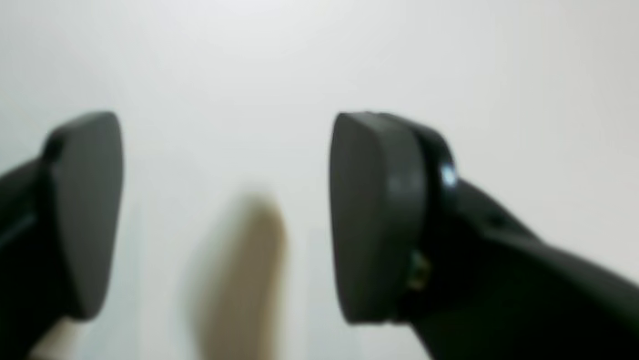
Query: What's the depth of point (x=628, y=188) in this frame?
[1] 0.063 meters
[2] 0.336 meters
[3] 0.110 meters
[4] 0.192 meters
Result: 4
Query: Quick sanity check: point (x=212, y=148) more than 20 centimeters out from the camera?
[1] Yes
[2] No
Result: 2
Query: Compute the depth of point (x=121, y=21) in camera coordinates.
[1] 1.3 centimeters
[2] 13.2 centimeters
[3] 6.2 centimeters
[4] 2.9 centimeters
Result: 2
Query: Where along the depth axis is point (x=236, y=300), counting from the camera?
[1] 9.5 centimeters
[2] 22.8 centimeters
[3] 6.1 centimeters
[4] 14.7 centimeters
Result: 4
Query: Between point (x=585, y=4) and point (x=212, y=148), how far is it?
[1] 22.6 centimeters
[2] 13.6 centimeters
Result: 2
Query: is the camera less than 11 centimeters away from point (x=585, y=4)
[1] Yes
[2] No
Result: 2
